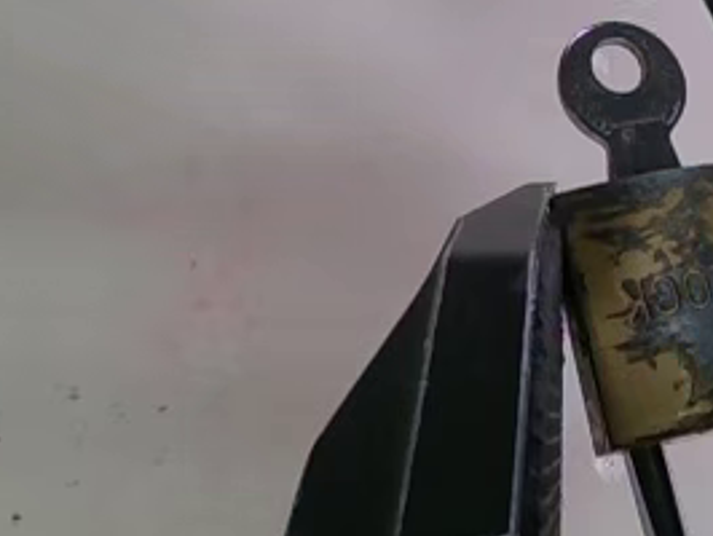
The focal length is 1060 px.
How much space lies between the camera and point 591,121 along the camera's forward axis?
0.109 metres

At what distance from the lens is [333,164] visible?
0.190 m

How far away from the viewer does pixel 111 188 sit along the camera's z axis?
16.4 centimetres

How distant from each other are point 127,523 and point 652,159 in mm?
92

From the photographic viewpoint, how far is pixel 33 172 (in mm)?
158

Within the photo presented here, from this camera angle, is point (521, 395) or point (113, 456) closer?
point (521, 395)

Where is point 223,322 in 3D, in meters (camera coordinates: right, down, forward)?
(-0.020, 0.008, 0.172)

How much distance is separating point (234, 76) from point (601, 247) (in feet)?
0.324

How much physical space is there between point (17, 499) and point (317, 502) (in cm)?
9.1

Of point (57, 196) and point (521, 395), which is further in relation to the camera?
point (57, 196)

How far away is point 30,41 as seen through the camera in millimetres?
161

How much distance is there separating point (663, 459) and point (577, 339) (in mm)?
14

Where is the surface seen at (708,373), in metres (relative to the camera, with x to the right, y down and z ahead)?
(0.031, 0.010, 0.093)

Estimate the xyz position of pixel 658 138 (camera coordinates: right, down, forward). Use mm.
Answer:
(31, -13, 106)

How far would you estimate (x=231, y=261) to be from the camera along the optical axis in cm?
17.4

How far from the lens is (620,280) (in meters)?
0.096

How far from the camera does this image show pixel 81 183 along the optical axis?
162 millimetres

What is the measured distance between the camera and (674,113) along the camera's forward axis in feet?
0.355
